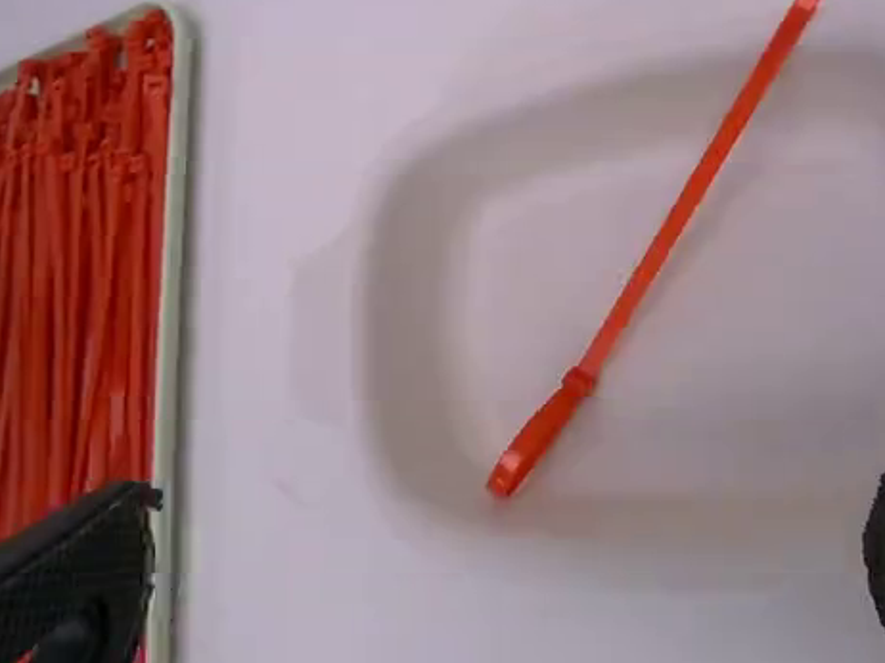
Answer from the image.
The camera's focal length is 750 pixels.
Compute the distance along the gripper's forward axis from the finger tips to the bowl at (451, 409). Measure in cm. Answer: 13.7 cm
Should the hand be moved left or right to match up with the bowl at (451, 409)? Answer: left
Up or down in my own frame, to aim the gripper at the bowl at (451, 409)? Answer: down
